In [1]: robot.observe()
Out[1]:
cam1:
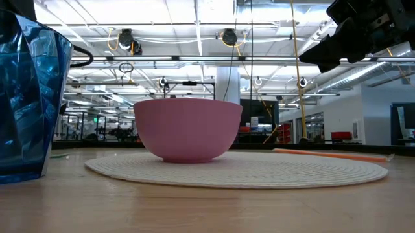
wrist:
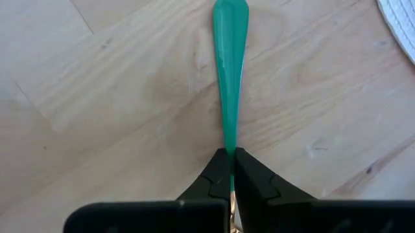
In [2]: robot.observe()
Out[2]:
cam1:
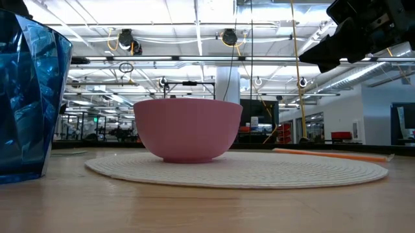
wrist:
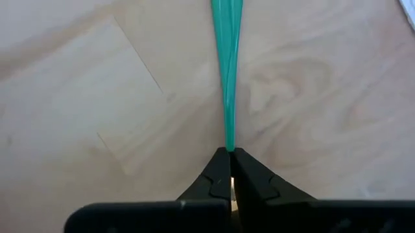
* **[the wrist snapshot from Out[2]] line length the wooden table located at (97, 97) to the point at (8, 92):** 2in
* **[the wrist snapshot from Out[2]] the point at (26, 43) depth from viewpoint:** 4in
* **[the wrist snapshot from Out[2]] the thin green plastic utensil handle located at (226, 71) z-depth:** 4in
